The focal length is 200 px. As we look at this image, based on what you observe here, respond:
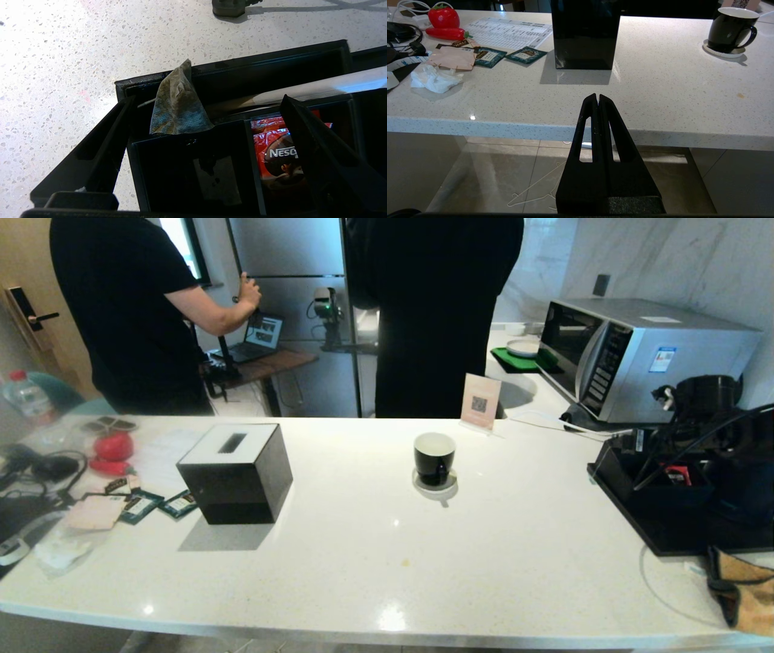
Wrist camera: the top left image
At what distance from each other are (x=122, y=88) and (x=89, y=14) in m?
0.177

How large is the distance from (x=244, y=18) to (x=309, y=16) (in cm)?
8.5

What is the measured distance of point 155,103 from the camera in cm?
11.8

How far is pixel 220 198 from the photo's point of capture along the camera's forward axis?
18.9 cm

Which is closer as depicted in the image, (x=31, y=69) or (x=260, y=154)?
(x=260, y=154)

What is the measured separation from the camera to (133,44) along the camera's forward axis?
23.6cm

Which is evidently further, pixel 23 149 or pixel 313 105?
pixel 23 149

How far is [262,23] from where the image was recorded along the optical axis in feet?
0.808

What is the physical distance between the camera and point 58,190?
62 millimetres

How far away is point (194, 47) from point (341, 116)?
0.542 feet

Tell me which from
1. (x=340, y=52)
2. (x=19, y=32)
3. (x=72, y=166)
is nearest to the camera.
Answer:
(x=72, y=166)

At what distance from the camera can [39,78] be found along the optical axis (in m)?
0.225

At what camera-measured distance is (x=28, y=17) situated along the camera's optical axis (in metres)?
0.238

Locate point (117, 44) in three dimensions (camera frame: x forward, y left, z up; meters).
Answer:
(0.236, 0.094, 0.080)

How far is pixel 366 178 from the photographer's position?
0.067 m

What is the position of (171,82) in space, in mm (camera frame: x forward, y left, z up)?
(115, 14, 16)

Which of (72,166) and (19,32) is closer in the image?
(72,166)

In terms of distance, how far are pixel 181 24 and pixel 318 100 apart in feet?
0.583

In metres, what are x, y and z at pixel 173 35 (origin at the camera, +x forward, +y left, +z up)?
(0.239, 0.026, 0.091)

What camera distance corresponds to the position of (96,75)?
0.228m

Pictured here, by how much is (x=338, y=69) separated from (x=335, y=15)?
164 millimetres

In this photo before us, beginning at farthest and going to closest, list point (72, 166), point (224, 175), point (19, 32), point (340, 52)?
1. point (19, 32)
2. point (224, 175)
3. point (340, 52)
4. point (72, 166)

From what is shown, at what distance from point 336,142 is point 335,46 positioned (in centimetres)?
8.9
